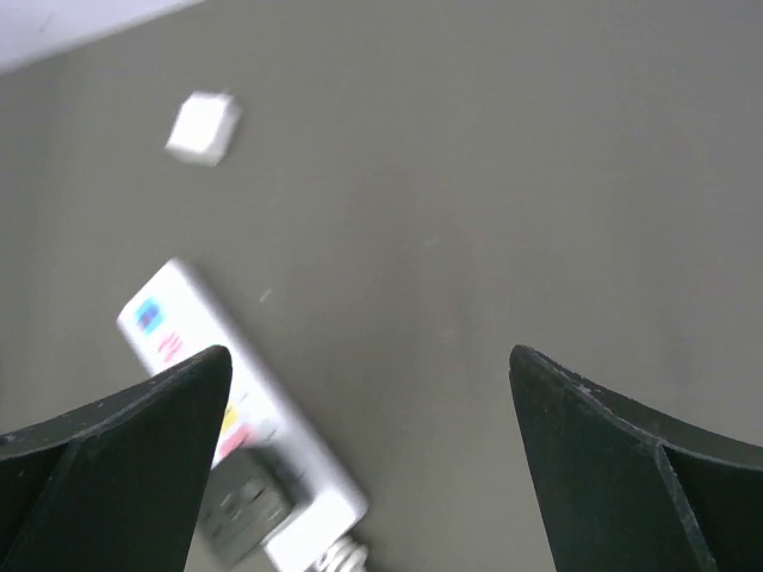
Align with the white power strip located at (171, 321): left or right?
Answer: left
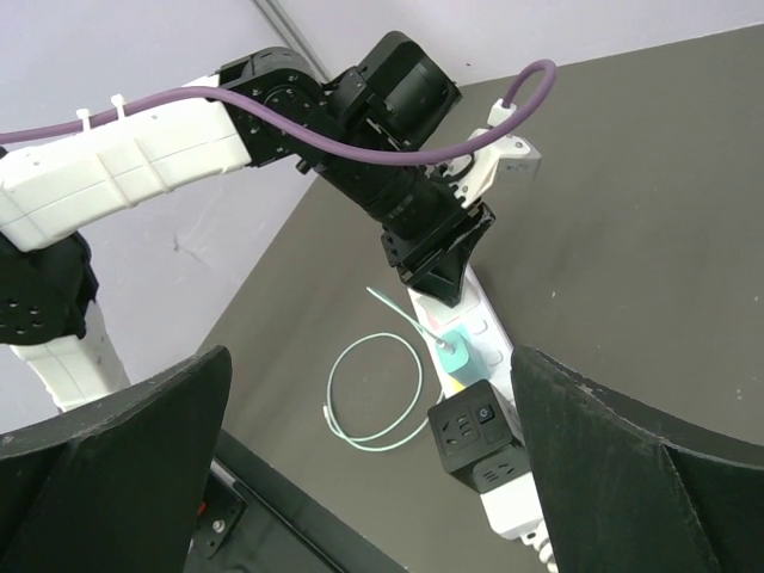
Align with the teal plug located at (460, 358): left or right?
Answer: right
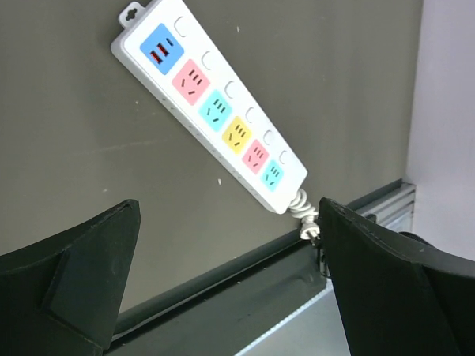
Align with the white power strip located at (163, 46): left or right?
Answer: left
